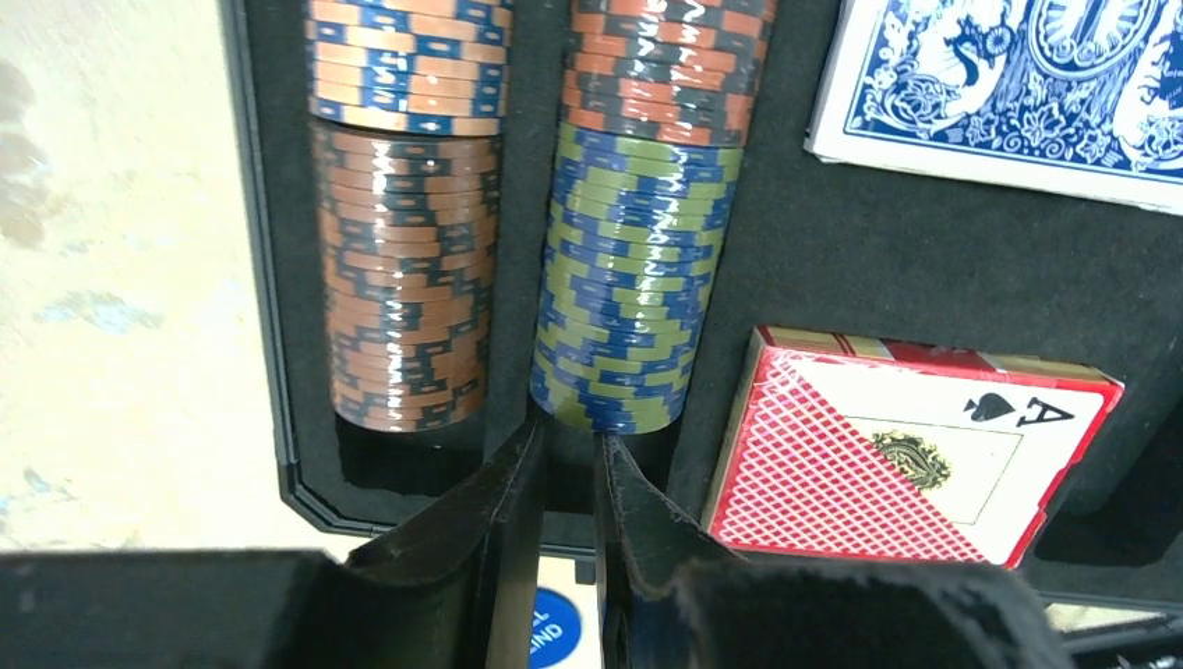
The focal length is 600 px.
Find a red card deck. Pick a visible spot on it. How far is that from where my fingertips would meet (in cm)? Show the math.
Where the fingertips would meet: at (568, 438), depth ≈ 14.8 cm
Red card deck: at (906, 445), depth ≈ 15.1 cm
Forward = object depth - fingertip depth = 15.1 - 14.8 = 0.3 cm
Right of the fingertips ≈ 8.5 cm
Down from the fingertips ≈ 0.2 cm
Distance = √(forward² + right² + down²) = √(0.3² + 8.5² + 0.2²) = 8.5 cm
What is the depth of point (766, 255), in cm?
13.4
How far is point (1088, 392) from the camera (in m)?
0.144
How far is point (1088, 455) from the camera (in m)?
0.163
